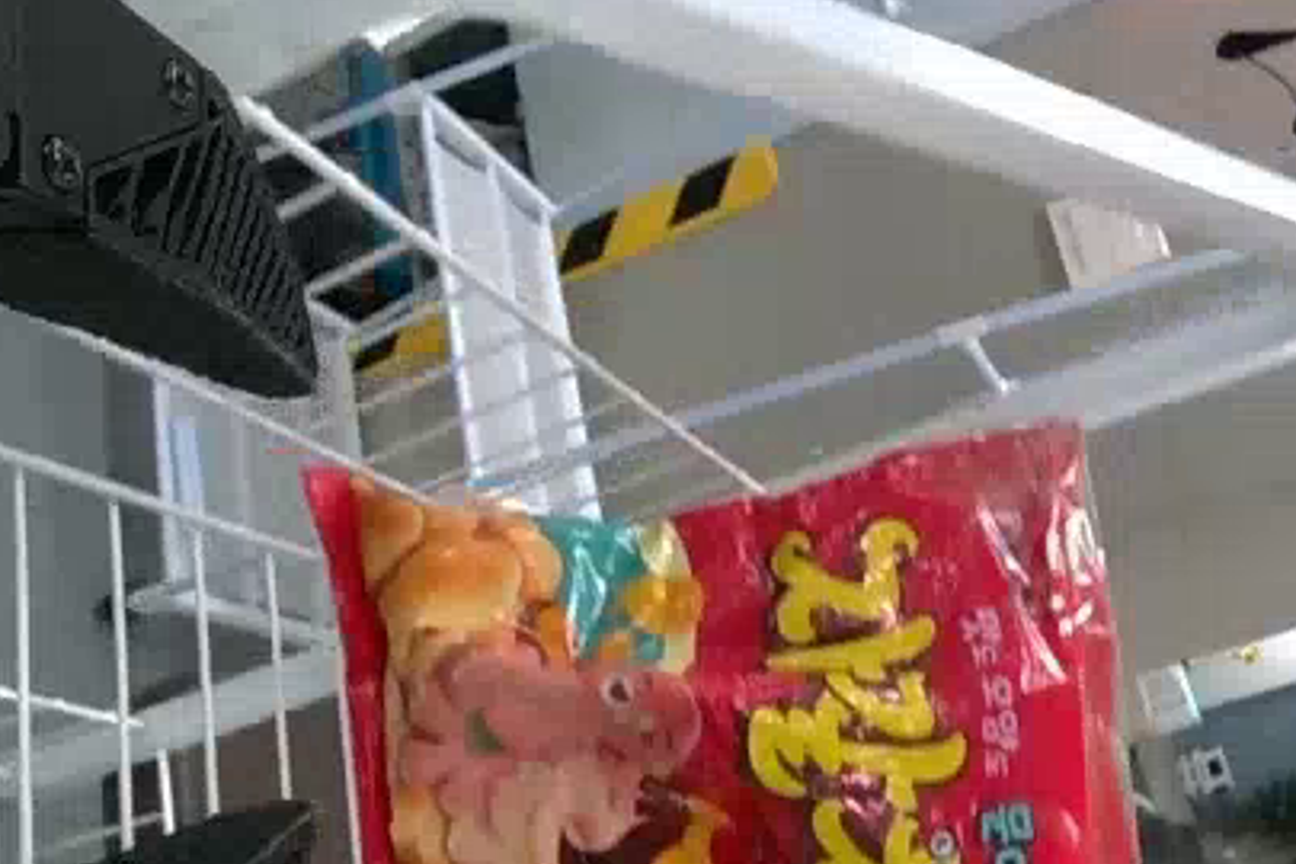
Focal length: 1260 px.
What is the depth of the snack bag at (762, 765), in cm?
33.1
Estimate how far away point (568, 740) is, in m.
0.316
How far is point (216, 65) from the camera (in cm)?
19.5
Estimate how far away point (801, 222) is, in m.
1.689
